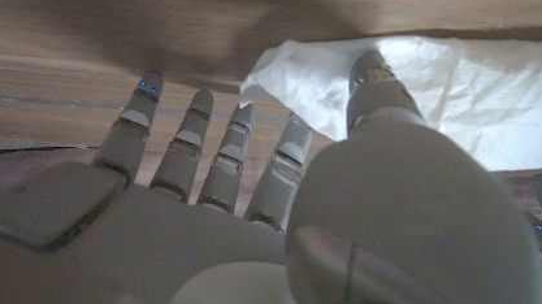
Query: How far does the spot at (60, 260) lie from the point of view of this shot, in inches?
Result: Somewhere near 2.0 inches.
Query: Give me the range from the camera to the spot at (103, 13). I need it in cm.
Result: Approximately 11.1 centimeters.
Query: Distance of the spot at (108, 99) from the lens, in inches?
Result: Its depth is about 8.6 inches.
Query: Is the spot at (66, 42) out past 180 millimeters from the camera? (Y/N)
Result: N.
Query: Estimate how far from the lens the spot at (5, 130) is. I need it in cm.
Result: The depth is 34.7 centimeters.
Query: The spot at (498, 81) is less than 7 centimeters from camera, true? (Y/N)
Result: N.
